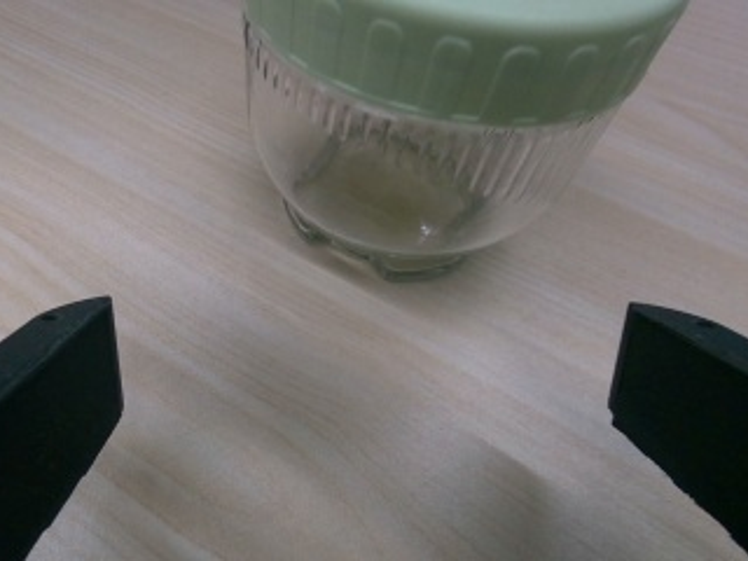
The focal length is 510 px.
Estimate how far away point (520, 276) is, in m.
0.138
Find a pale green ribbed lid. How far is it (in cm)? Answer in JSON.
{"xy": [478, 61], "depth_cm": 7.0}
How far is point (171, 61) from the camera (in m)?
0.183
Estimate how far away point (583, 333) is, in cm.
12.9
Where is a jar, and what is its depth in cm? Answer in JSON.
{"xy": [433, 106], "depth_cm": 7.7}
